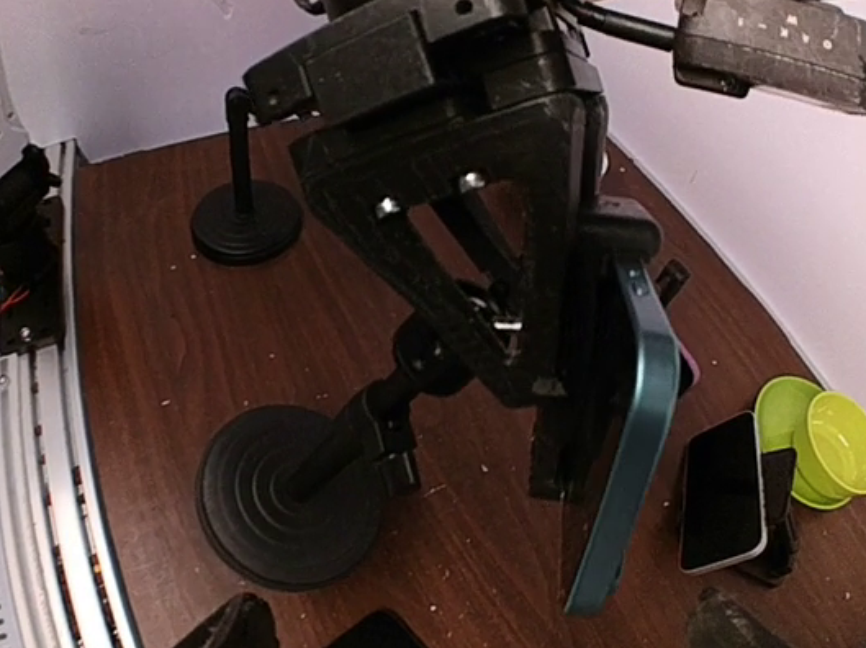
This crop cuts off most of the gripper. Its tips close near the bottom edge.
| fingertips to the phone at (x=726, y=513) along approach axis | 8.9 inches. |
| the phone at (x=726, y=513) lateral offset from jaws | Right: 7.5 inches. |
